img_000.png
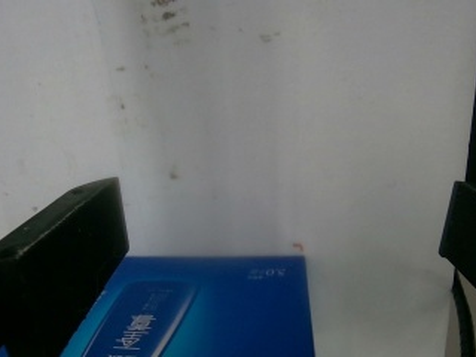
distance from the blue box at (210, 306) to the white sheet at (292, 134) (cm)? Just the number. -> 15.5
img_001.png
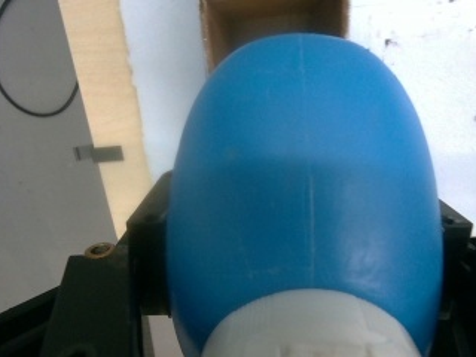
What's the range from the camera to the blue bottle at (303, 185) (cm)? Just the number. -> 6.5
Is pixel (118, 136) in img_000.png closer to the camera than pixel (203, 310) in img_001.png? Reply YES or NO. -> NO
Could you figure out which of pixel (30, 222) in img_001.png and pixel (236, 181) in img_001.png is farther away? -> pixel (30, 222) in img_001.png
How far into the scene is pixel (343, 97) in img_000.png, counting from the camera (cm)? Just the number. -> 26.2
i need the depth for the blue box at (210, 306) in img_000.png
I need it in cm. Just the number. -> 25.2
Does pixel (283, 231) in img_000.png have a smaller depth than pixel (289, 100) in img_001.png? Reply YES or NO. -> NO
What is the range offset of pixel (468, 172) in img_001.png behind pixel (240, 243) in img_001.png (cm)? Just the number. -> 33.2
